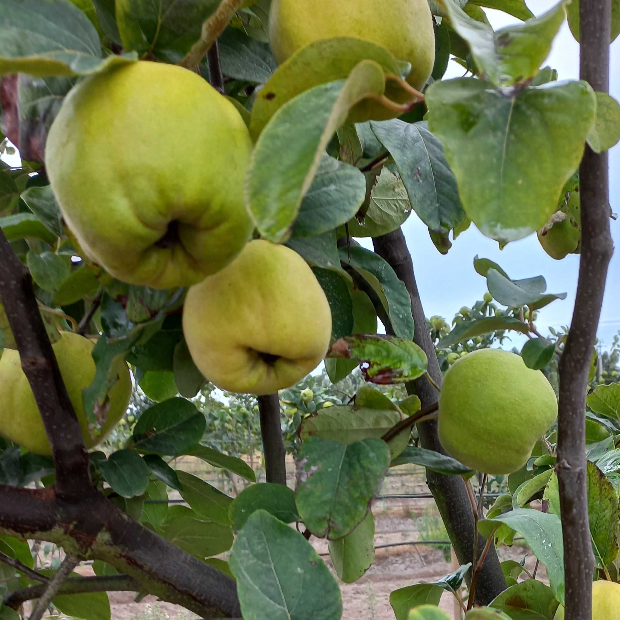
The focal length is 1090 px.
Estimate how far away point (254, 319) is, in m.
0.471
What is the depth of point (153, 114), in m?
0.386
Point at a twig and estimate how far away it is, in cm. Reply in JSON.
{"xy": [44, 604], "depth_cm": 56.9}
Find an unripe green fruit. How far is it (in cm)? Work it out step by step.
Position in the image: (150, 174)
Edge pixels: (107, 67), (196, 282)
Size in pixels = √((196 - 107)² + (282 - 67)²) = 233 px
Real size ≈ 8.4 cm
Distance = focal length · real size / size in pixels = 1090 · 8.4 / 233 = 39.3 cm
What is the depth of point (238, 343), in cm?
47.8
